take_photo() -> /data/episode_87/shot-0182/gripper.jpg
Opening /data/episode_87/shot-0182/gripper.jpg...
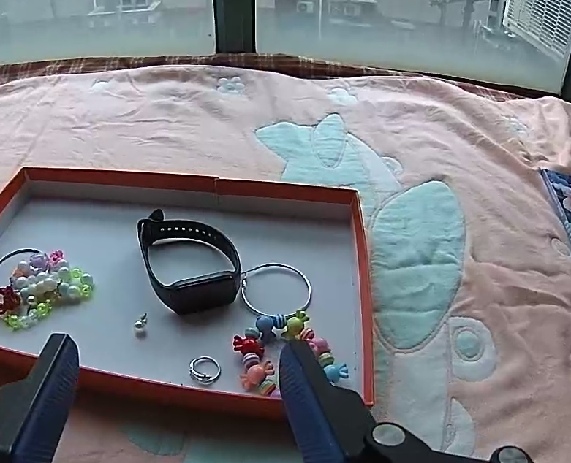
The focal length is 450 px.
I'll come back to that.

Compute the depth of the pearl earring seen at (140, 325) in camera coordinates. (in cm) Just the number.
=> 27.8
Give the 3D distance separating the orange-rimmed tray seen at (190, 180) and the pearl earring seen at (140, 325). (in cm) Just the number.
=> 13.7
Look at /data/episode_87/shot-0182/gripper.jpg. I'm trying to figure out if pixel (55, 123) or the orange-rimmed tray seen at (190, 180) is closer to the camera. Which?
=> orange-rimmed tray seen at (190, 180)
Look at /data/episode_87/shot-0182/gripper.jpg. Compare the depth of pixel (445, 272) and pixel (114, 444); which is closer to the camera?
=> pixel (114, 444)
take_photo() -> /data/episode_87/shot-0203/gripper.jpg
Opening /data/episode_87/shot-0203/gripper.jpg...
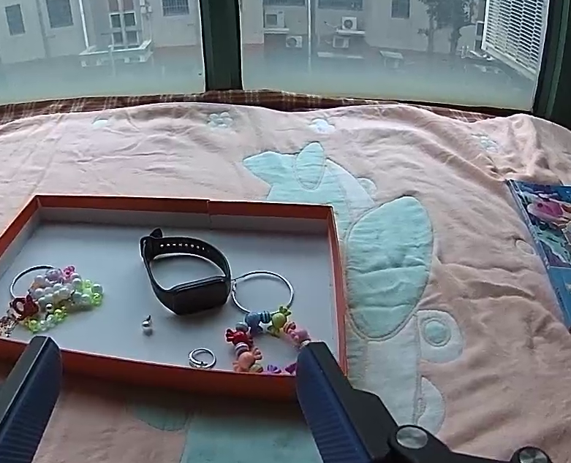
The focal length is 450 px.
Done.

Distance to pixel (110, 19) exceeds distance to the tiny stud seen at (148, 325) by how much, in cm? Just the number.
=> 29.7
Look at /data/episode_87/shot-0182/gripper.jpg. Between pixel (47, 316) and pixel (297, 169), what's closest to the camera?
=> pixel (47, 316)
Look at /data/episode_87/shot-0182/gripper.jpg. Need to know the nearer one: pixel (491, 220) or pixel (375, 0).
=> pixel (491, 220)
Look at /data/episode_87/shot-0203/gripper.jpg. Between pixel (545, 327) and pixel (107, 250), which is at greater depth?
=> pixel (107, 250)
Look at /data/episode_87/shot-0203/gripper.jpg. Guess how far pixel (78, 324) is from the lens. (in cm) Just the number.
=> 31.6
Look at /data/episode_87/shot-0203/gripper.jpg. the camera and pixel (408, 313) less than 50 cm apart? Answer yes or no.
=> Yes
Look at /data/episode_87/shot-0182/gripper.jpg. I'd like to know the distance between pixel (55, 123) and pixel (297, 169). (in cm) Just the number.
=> 29.9
